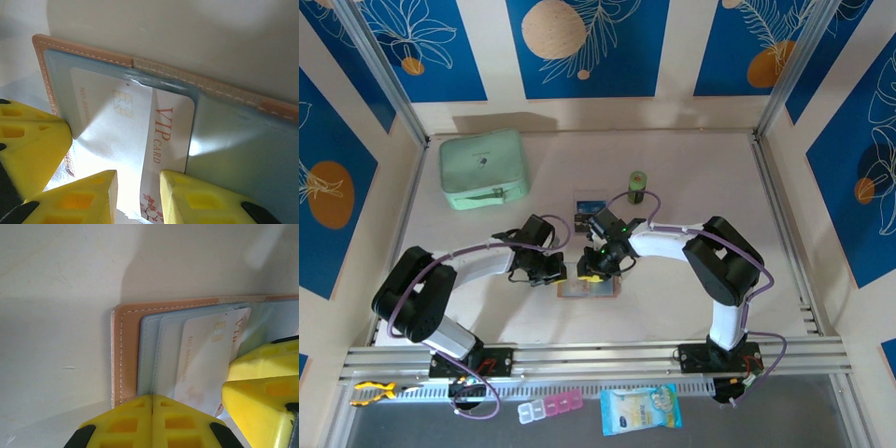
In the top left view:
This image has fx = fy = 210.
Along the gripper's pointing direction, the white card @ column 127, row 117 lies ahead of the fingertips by 0.9 centimetres.
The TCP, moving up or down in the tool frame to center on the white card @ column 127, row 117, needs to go 2.7 centimetres up.
